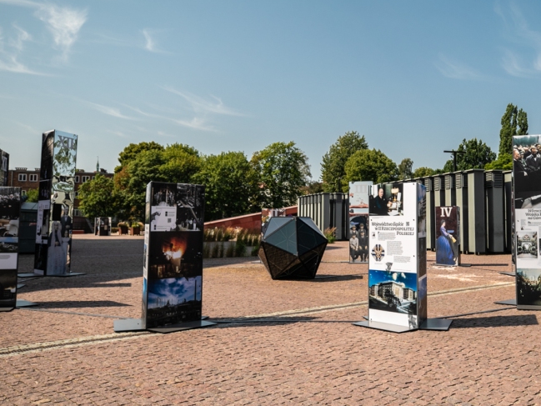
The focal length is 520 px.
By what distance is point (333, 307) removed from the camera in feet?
36.0

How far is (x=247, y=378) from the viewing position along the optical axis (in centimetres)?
588

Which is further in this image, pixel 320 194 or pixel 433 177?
pixel 320 194

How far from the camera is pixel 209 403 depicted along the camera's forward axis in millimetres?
5053

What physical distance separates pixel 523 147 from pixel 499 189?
1863 cm

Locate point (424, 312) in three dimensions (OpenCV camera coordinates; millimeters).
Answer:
(2665, 1887, 9014)

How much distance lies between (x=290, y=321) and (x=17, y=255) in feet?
18.4

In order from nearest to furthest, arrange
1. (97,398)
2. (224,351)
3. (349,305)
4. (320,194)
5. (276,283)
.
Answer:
(97,398) → (224,351) → (349,305) → (276,283) → (320,194)

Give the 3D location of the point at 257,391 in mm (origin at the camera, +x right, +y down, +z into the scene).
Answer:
(-137, 1949, 5424)

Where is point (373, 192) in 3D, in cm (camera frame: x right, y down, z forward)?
(182, -18, 930)

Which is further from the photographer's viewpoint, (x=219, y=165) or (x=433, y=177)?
(x=219, y=165)

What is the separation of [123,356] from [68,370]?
2.76ft

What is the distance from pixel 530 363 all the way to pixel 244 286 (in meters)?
8.86

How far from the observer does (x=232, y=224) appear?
42.7 metres

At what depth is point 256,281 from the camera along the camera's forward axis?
1568 centimetres

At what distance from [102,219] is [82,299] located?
1676 inches

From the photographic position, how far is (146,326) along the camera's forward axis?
850cm

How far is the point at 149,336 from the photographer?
26.6ft

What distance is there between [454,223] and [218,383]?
16.4 meters

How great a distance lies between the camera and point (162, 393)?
5.36 meters

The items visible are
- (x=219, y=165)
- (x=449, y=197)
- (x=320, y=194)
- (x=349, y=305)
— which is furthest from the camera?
(x=219, y=165)

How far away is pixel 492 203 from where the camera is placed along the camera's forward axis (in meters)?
28.1

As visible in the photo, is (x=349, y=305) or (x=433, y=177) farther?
(x=433, y=177)
